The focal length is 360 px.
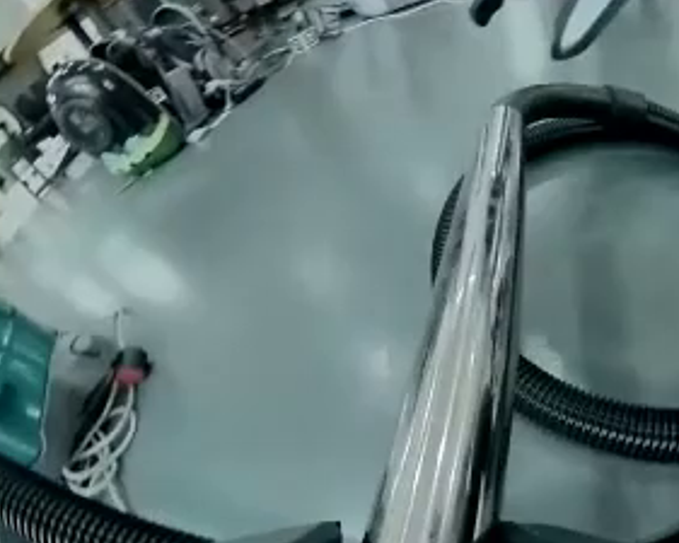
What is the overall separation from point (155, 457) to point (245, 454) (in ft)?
0.467

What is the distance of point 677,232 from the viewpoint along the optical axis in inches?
10.87

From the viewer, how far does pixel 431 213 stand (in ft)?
1.467

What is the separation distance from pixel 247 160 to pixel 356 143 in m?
0.292

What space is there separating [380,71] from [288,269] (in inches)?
25.58

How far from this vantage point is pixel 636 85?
1.528 feet

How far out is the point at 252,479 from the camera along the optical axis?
0.317m

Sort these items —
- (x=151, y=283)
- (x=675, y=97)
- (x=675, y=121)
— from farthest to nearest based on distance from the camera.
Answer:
(x=151, y=283)
(x=675, y=97)
(x=675, y=121)

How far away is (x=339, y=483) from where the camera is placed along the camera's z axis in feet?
0.907

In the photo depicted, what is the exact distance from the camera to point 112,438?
1.381 feet

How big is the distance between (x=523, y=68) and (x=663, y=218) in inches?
18.55

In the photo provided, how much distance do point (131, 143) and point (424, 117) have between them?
2.859 feet

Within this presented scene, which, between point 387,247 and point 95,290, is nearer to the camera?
point 387,247

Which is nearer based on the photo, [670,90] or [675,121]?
[675,121]

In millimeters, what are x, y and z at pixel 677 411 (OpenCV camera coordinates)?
(221, 84, 164)

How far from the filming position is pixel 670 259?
26.4 cm

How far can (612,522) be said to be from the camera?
0.164 meters

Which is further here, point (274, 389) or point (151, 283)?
point (151, 283)

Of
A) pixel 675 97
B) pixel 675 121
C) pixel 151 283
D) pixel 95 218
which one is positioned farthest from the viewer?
pixel 95 218

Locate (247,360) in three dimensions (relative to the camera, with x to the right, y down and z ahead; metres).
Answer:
(-0.109, 0.101, 0.422)

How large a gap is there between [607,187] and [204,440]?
53.8cm

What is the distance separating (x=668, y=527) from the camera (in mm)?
142

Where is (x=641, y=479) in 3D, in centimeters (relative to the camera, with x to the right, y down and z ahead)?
(20.8, 13.9, 17.2)
